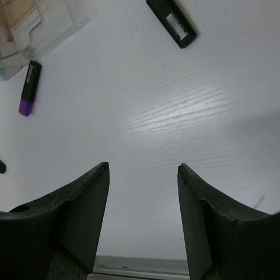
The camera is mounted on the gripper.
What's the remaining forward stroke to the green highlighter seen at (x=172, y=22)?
Approximately 0.190 meters
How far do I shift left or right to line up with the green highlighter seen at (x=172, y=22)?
0.028 meters to the right
